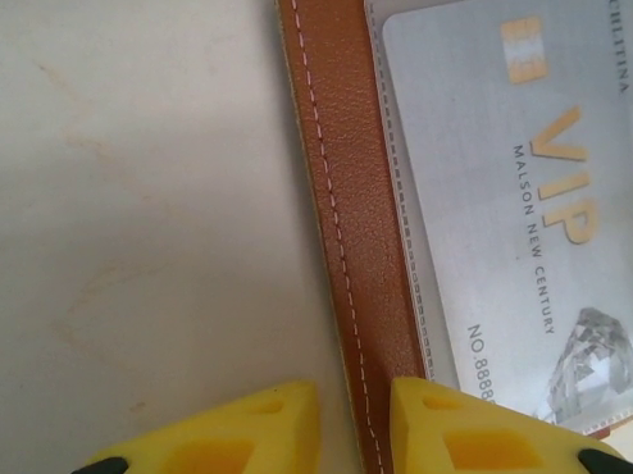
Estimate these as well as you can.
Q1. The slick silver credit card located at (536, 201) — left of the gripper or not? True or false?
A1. False.

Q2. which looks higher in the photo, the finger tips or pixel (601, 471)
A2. The finger tips.

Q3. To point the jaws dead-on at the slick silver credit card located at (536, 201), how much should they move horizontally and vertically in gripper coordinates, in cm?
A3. Right 3.6 cm / up 3.2 cm.

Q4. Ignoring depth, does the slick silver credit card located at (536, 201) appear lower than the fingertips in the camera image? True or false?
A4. False.

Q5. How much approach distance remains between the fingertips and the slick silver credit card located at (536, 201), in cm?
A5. 2.1 cm.

